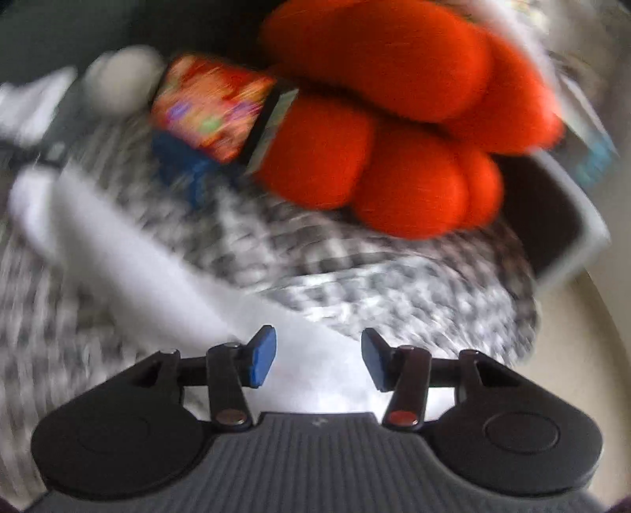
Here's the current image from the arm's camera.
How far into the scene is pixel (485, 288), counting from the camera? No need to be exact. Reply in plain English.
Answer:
In camera coordinates, pixel (485, 288) has a depth of 281 mm.
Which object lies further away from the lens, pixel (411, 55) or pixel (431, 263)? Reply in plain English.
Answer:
Of pixel (411, 55) and pixel (431, 263), the one farther from the camera is pixel (431, 263).
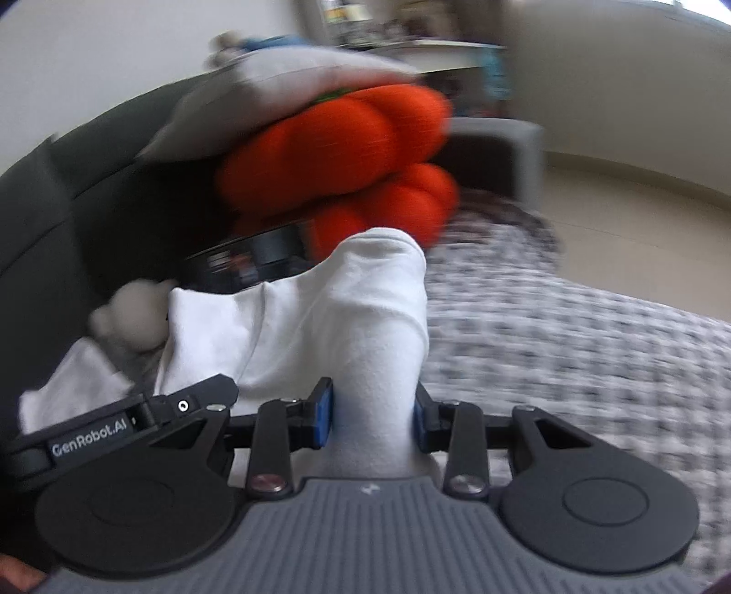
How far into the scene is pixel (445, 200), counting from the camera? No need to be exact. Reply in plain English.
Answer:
In camera coordinates, pixel (445, 200) has a depth of 476 mm.
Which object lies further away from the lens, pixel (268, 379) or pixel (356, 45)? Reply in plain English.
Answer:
Of pixel (268, 379) and pixel (356, 45), the one farther from the camera is pixel (356, 45).
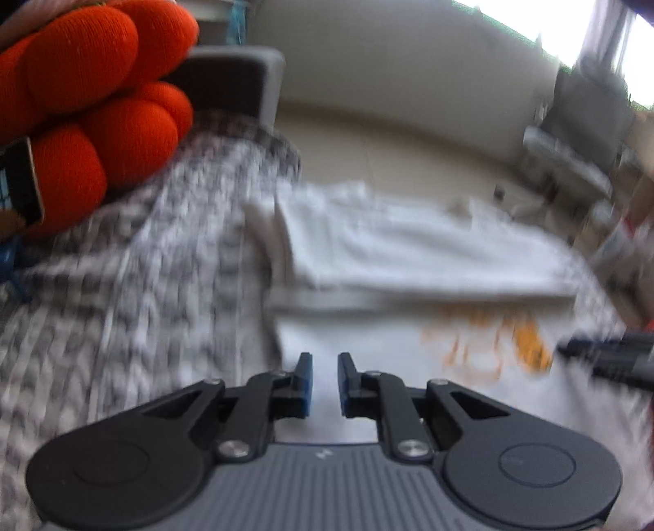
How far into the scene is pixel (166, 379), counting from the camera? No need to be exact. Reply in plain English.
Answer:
In camera coordinates, pixel (166, 379) has a depth of 152 mm.
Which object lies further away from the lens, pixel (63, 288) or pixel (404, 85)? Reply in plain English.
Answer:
Of pixel (63, 288) and pixel (404, 85), the one farther from the camera is pixel (404, 85).
